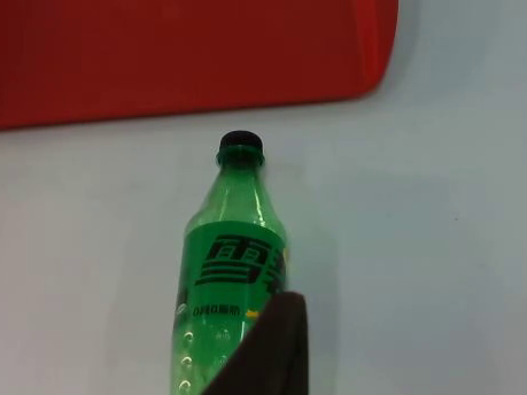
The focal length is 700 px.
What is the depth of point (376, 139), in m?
0.505
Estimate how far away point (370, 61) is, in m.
0.548
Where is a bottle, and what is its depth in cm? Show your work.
Position in the image: (232, 263)
Opposite edges: (182, 264), (285, 277)
Apparent size = √((285 − 182)² + (277 − 264)²) = 104 px
Physical size ≈ 5.7 cm
Distance from the camera = focal length × physical size / apparent size = 700 × 5.7 / 104 = 38.4 cm
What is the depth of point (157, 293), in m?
0.434
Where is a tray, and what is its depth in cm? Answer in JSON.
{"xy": [159, 14], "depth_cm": 60.0}
